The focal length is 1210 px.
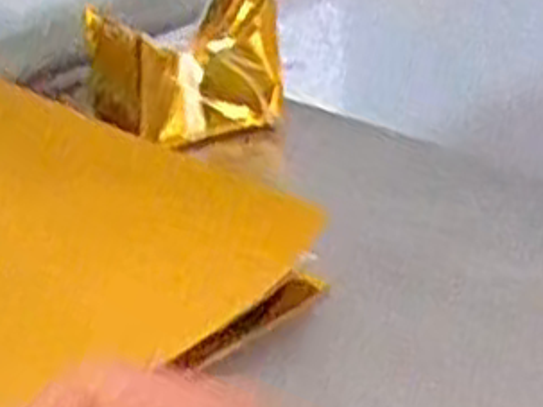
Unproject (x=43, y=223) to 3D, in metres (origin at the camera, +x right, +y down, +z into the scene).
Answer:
(-0.118, 0.010, 0.623)

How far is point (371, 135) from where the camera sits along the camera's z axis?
2.197 feet

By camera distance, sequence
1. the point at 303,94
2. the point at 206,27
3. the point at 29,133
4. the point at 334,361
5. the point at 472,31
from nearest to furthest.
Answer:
1. the point at 334,361
2. the point at 29,133
3. the point at 206,27
4. the point at 472,31
5. the point at 303,94

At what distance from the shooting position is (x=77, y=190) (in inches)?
23.98

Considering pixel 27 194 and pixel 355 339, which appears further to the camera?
pixel 27 194

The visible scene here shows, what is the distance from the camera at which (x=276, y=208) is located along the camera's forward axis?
540mm

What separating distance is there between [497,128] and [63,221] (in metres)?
0.57

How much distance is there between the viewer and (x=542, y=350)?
0.55 metres

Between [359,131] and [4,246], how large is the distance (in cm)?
20.2

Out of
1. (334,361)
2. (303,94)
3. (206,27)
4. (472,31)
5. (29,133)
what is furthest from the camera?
(303,94)

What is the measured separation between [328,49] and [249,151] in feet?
1.50

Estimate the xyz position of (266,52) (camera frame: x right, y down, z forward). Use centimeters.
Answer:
(-0.3, -8.2, 66.2)

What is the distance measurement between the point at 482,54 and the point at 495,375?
48.8 centimetres

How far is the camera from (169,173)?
22.47 inches

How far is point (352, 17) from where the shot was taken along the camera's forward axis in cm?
103.6

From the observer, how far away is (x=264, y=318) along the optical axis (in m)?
0.54

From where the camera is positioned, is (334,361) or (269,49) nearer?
(334,361)

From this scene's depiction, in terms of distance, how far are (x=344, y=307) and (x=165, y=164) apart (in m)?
0.11

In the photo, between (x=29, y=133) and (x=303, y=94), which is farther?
(x=303, y=94)

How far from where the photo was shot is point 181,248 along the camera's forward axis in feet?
1.90

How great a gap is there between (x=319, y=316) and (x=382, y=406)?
0.05 m

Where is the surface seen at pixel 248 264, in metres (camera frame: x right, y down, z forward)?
(-0.011, 0.028, 0.563)

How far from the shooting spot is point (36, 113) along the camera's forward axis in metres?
0.62
